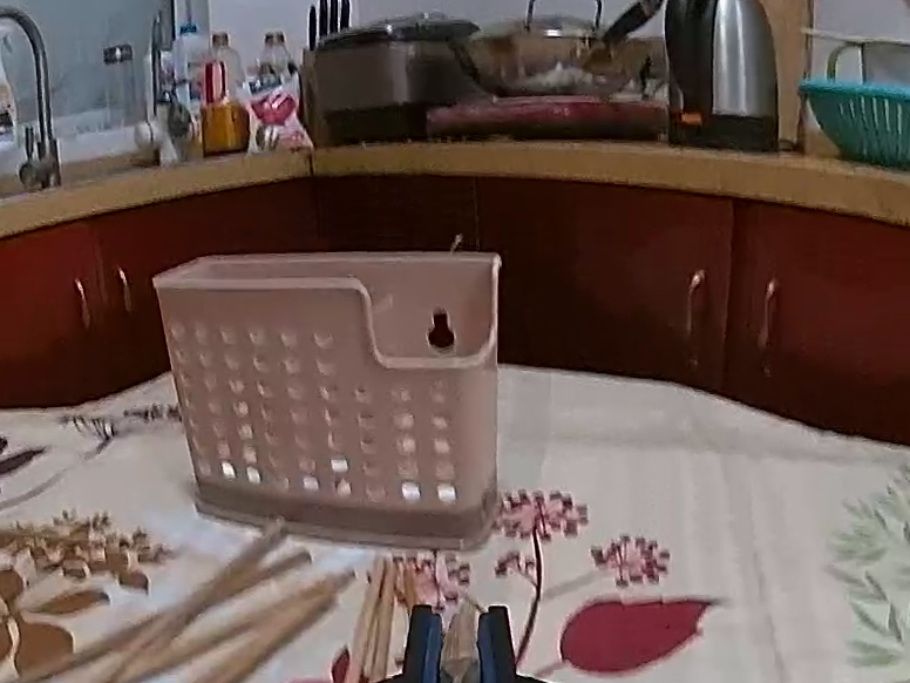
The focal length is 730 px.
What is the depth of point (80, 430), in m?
0.553
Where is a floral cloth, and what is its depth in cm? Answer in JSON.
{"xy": [782, 613], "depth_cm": 32.3}
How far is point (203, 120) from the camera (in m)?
1.325
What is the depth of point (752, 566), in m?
0.358
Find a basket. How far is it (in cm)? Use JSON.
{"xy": [339, 385], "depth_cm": 35.7}
